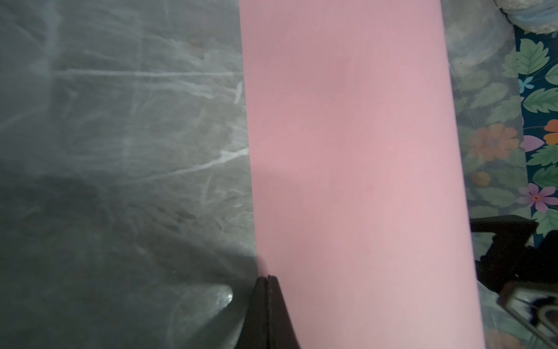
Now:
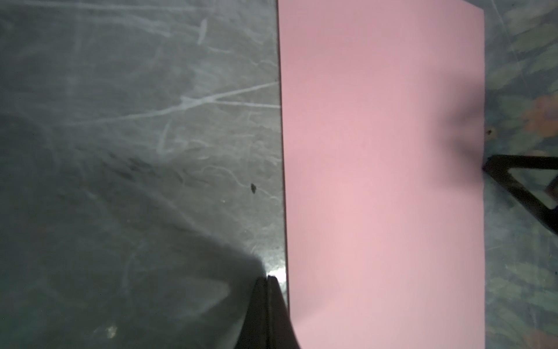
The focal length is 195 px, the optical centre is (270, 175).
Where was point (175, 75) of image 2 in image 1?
[216, 132]
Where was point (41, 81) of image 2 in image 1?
[100, 144]
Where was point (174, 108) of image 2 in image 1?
[215, 161]
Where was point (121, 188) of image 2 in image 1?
[168, 240]
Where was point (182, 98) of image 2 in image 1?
[221, 152]
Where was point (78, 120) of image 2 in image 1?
[131, 178]
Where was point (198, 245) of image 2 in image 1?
[234, 288]
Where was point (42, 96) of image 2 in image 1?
[100, 157]
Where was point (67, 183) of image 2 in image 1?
[120, 240]
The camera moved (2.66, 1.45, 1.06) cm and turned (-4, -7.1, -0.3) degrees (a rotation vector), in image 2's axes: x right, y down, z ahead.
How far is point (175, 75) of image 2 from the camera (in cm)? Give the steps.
In image 1: (216, 132)
Lens distortion: small, but non-square pixels can throw off triangulation
Estimated depth ≈ 8.4 cm
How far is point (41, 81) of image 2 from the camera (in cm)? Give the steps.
In image 1: (100, 144)
Lens distortion: small
Without the rotation = (100, 144) rotated by (4, 7.1, 0.3) degrees = (137, 133)
Shift in x = 137 - 41 = 96 px
Pixels from centre = 137 - 270 = -133 px
Depth = (focal length * move right - pixels from centre * move ahead) / shift = (195 * 2.66 - (-133) * 1.06) / 96 = (518.7 - (-140.98)) / 96 = 659.68 / 96 = 6.9 cm
